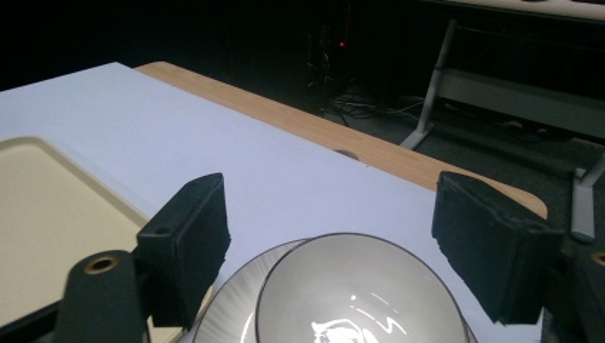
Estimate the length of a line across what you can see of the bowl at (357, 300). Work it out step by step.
Actual span ≈ 10.7 cm
Opposite edges: (261, 287), (447, 287)
Apparent span = 447 - 261 = 186 px
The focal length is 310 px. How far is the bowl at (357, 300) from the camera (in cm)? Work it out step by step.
Distance = focal length * actual span / apparent span = 310 * 10.7 / 186 = 17.8 cm
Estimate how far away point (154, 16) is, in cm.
110.9
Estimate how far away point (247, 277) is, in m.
0.234
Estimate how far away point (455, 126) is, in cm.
168.4
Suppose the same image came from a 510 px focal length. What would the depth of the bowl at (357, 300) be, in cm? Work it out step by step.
Distance = focal length * actual span / apparent span = 510 * 10.7 / 186 = 29.3 cm
